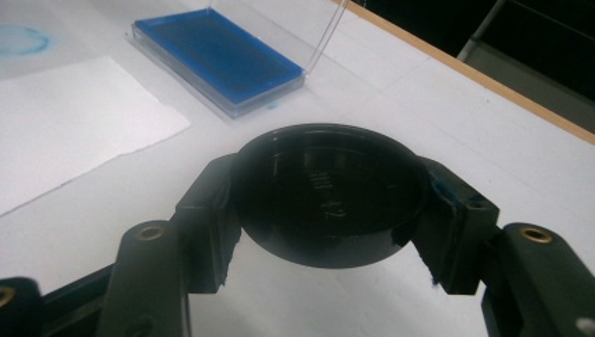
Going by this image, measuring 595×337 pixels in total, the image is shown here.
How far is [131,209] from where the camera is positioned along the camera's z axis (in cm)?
16.7

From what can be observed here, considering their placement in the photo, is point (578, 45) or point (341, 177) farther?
point (578, 45)

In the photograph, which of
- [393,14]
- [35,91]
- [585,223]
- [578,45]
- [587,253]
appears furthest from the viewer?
[393,14]

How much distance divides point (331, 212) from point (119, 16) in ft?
1.064

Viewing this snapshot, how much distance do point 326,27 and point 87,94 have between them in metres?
0.195

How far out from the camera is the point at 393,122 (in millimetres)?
284

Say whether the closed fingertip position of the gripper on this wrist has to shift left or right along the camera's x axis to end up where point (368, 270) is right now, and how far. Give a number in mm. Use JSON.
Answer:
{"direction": "right", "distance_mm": 33}

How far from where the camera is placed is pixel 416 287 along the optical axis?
0.580 feet

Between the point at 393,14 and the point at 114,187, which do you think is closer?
the point at 114,187

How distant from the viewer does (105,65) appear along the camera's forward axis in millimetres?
243

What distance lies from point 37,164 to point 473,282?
0.710 ft

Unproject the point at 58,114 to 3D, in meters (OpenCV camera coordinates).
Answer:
(-0.157, -0.035, 0.199)

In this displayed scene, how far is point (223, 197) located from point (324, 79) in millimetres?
260

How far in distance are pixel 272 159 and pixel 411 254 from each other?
13.8cm

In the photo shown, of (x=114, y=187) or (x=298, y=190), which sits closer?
(x=298, y=190)

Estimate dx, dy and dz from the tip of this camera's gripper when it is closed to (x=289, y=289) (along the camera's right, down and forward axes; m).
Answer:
(-0.013, 0.057, 0.046)

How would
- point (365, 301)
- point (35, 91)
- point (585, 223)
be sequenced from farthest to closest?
point (585, 223) > point (35, 91) > point (365, 301)

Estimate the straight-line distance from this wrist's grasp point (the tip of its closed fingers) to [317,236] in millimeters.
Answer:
51

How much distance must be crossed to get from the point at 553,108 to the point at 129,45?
1740 millimetres

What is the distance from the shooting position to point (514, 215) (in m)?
0.238

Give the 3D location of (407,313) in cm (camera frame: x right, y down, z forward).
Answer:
(6.0, 7.9, 16.5)

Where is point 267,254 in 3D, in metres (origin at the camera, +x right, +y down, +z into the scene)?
(-0.016, 0.048, 0.169)

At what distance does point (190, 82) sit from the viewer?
0.821ft

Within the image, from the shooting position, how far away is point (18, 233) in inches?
5.76

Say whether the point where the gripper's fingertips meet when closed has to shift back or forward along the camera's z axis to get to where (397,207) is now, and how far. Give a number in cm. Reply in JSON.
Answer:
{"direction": "back", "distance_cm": 3.4}

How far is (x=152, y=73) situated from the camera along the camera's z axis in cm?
24.9

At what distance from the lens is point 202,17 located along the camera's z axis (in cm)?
30.1
